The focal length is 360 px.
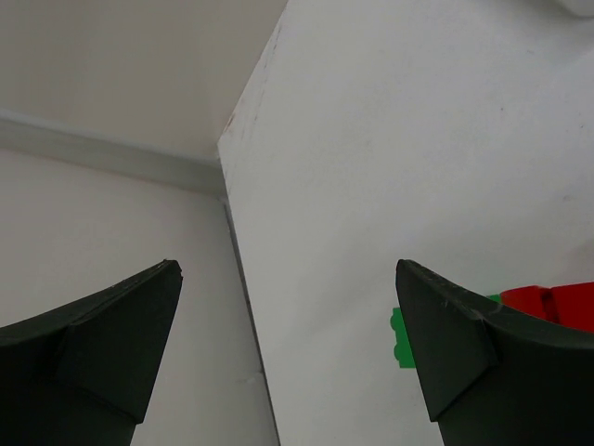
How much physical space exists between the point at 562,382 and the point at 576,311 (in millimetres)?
106

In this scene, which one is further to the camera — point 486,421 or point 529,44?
point 529,44

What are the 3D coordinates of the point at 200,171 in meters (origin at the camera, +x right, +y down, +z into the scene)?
(-0.181, -0.104, 0.666)

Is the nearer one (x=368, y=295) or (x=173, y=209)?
(x=368, y=295)

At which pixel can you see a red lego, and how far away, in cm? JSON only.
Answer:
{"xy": [548, 302], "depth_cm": 14.2}

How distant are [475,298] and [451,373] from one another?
21mm

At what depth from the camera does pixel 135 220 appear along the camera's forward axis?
547mm

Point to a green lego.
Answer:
(401, 339)

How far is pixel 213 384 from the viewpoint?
0.449 metres

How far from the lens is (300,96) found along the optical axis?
424 mm

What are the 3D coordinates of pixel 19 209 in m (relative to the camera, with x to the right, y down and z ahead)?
(-0.357, -0.024, 0.459)

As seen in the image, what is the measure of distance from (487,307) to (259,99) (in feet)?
1.578

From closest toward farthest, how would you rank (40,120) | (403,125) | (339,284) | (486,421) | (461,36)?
1. (486,421)
2. (461,36)
3. (403,125)
4. (339,284)
5. (40,120)

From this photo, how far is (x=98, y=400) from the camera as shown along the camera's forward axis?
0.092 meters

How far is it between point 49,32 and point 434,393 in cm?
55.0

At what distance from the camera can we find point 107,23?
0.442m

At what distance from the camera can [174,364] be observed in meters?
0.439

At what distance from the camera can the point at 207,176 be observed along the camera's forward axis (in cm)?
67.3

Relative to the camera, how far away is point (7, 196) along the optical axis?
0.460m
